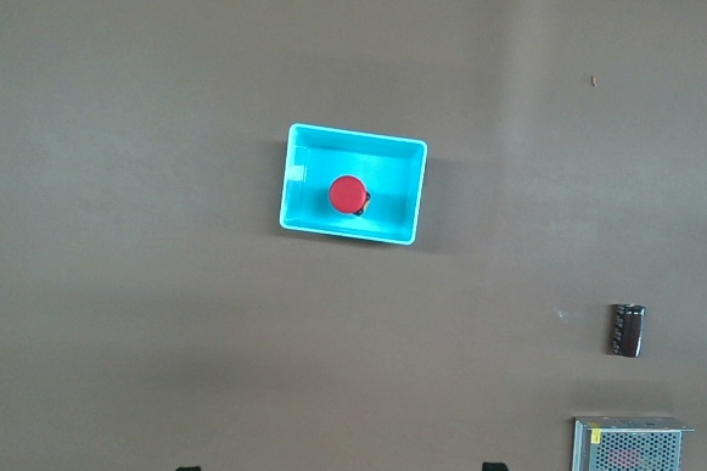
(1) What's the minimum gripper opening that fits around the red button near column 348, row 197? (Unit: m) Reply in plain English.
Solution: A gripper closing on the red button near column 348, row 197 needs an opening of about 0.040 m.
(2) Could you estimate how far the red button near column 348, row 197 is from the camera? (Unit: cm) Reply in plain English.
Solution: Measured from the camera, the red button near column 348, row 197 is 48.5 cm away.
